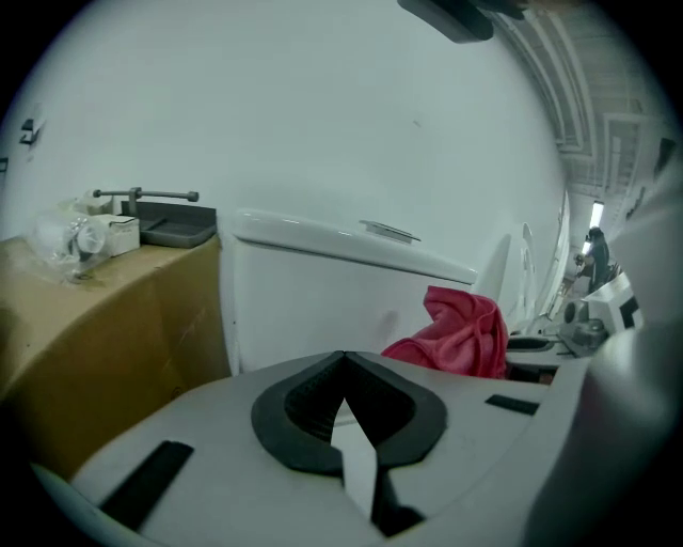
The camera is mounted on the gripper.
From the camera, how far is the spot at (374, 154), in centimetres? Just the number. 32.4
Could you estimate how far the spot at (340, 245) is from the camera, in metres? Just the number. 0.147
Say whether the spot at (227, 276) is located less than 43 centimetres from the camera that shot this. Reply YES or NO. YES
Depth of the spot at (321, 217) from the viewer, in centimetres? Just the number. 34.3
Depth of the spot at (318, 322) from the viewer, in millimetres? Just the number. 173
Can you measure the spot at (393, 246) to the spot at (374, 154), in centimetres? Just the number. 29.5
